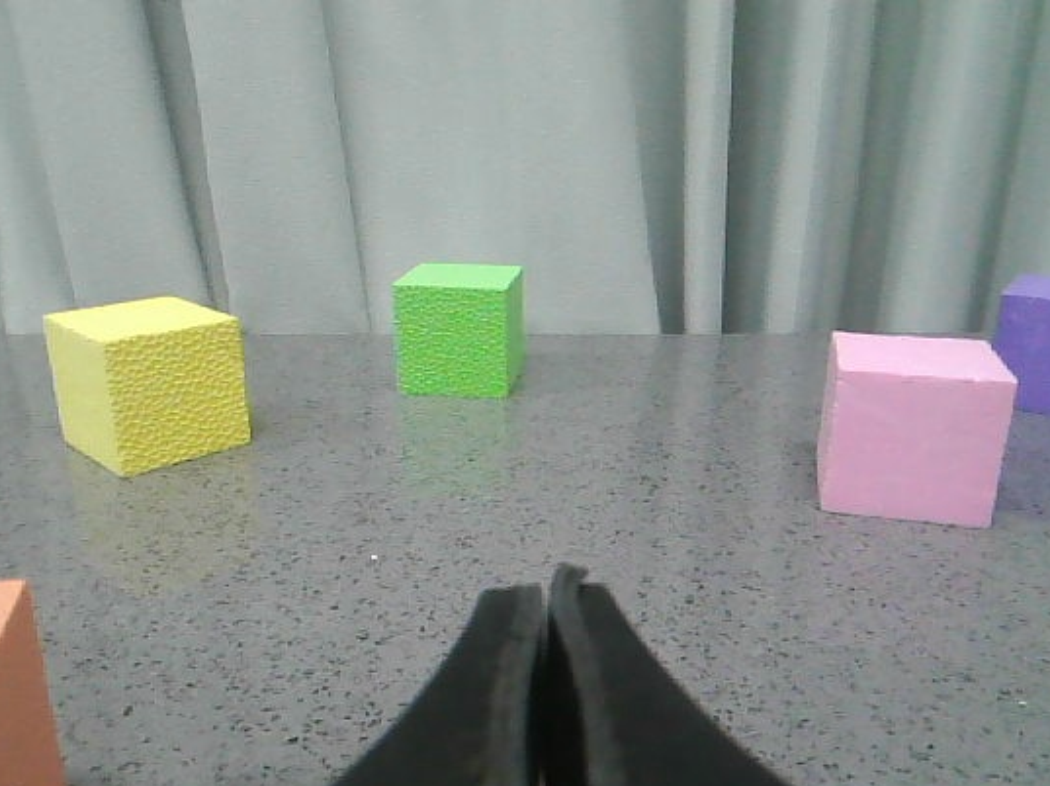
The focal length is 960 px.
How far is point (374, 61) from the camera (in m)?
0.596
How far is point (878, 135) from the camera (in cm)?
65.0
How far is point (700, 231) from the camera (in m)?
0.636
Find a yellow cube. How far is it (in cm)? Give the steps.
Pixel: (149, 382)
Opposite edges: (56, 401), (245, 369)
Span in pixels = √((245 − 56)² + (401 − 369)²) = 192 px
Real span ≈ 8.5 cm
Distance = focal length × real span / span in pixels = 960 × 8.5 / 192 = 42.5 cm
